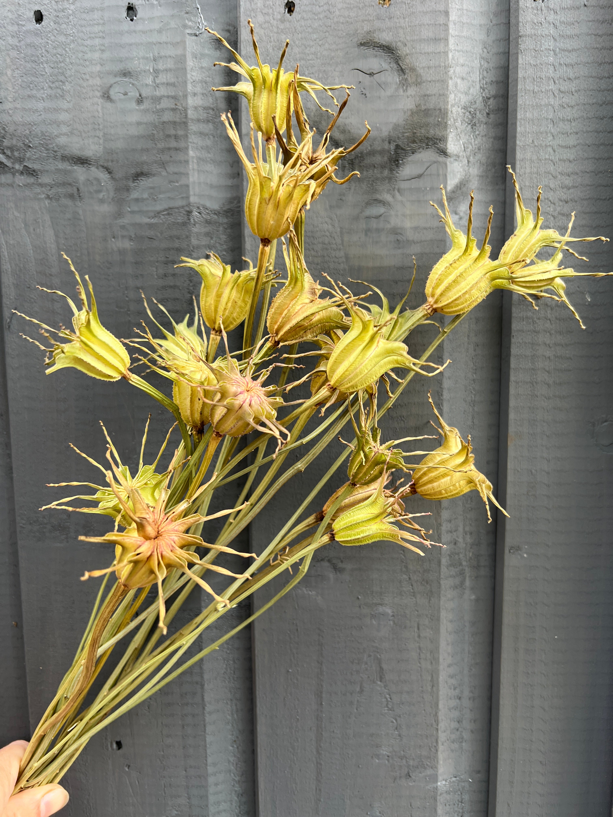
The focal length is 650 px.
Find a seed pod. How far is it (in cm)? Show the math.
Position in the image: (156, 542)
Edge pixels: (107, 479), (248, 577)
Span in the image = sqrt((248 - 107)^2 + (577 - 479)^2) = 172 px
True span: about 6.0 cm
Distance from the camera = focal length * true span / span in the image = 650 * 6.0 / 172 = 22.7 cm
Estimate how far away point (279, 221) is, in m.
0.256
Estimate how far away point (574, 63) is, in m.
0.340
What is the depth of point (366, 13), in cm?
33.7
